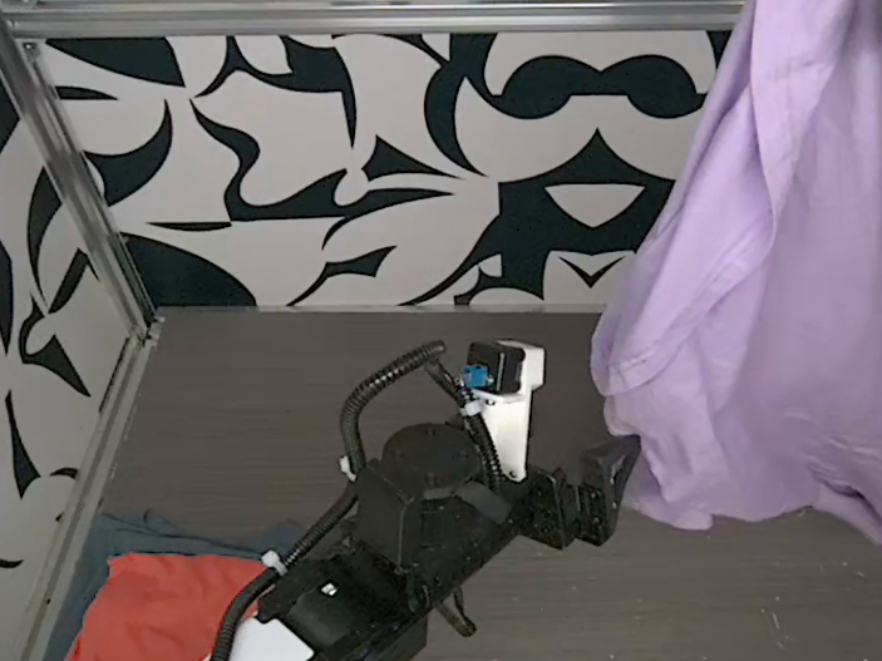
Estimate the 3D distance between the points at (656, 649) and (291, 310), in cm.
68.4
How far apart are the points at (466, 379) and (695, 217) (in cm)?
18.2
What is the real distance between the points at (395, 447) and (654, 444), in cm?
21.3
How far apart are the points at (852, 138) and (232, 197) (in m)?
0.83
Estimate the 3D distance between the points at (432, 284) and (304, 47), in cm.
35.0
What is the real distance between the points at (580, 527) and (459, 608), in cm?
10.4
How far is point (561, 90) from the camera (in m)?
1.05
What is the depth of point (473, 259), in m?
1.23
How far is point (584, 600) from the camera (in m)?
0.97
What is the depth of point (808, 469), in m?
0.84
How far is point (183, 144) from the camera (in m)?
1.09
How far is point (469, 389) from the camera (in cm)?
61.5
